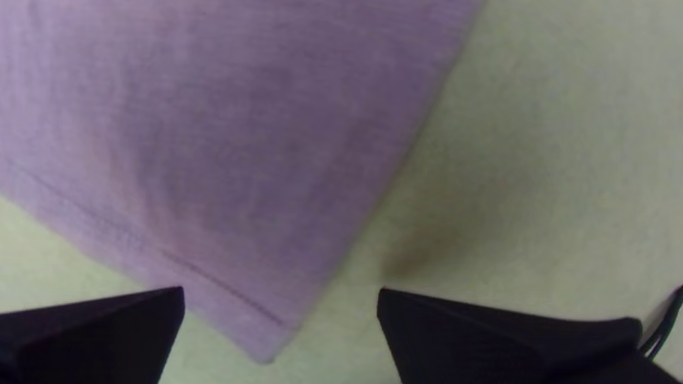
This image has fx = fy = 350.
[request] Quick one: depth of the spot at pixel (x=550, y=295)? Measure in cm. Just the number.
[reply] 13.3
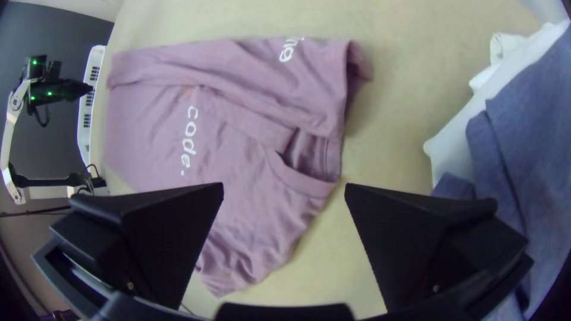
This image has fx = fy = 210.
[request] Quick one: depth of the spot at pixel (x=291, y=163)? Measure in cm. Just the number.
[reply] 20.5
